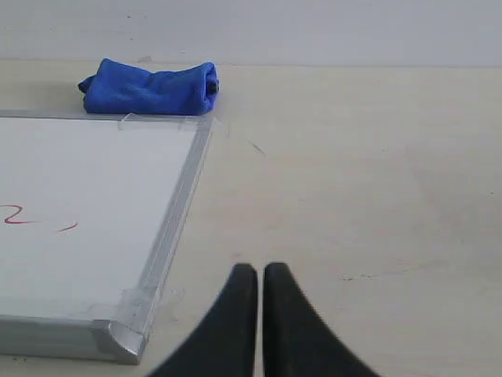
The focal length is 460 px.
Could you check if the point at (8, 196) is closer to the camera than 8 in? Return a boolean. False
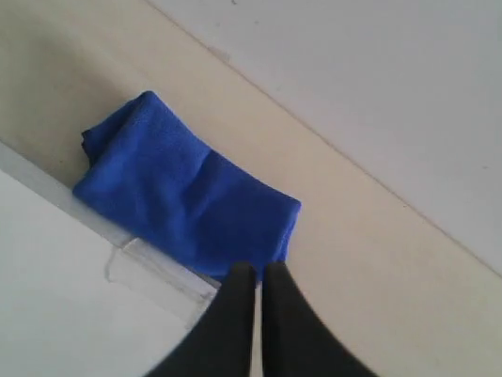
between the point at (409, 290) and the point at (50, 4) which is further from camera The point at (409, 290)
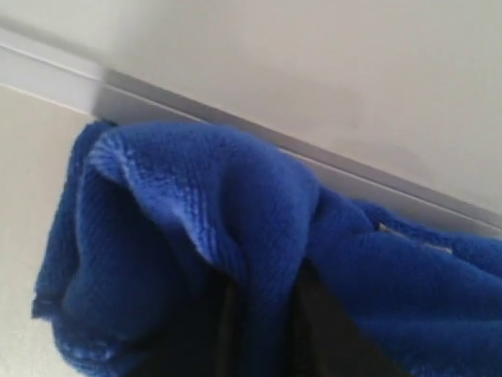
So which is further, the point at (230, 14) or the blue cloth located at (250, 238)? The point at (230, 14)
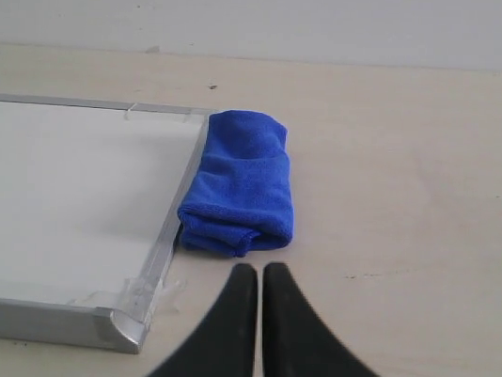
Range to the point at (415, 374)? 11.2 in
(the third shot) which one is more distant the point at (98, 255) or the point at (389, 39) The point at (389, 39)
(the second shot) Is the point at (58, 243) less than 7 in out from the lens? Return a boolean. False
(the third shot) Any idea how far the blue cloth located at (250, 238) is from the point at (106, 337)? 1.4 in
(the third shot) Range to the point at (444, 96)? 5.3 in
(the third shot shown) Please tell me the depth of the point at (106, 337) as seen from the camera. 3.8 in
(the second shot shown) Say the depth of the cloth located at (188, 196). 12.7 in
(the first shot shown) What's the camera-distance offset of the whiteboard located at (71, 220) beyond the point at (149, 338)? 3.6 in
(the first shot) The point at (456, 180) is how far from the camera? 17.1 in
